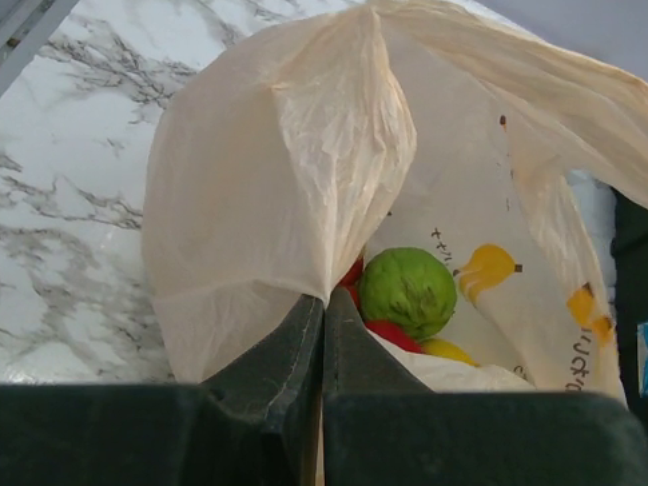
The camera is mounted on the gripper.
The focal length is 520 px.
[request] delta depth the spot at pixel (152,341) vs the spot at pixel (281,338)? (Unit: cm)
[reply] About 25.2 cm further away.
[request] quick q: the spot at pixel (144,150) under 80 cm from the cam?
[reply] yes
[request] Now determine: the spot at pixel (398,429) or the spot at pixel (386,99), which is farther from the camera?
[reply] The spot at pixel (386,99), it's more distant.
[request] The spot at pixel (354,318) — depth? (Unit: cm)
[reply] About 11.8 cm from the camera.
[request] Distance, the spot at pixel (354,318) to the spot at pixel (152,341)? (Unit: cm)
[reply] My estimate is 27.1 cm.
[request] Compute the depth of the spot at pixel (4,156) in camera coordinates. (Unit: cm)
[reply] It's roughly 37.5 cm from the lens.
[request] Please give distance of the spot at pixel (281,338) from the spot at pixel (398,429). (Unit: cm)
[reply] Around 7.4 cm.
[request] Determine the distance from the spot at pixel (144,150) to the spot at pixel (386,99). (Unit: cm)
[reply] Around 30.6 cm.
